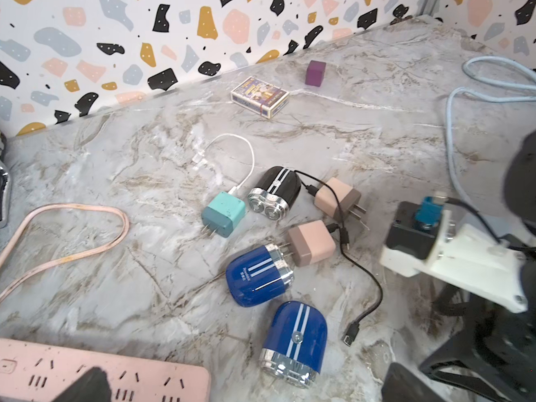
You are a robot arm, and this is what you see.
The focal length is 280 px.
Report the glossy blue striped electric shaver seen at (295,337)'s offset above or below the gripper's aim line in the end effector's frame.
Down: 120 millimetres.
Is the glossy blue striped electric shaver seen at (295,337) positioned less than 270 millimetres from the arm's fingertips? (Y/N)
Y.
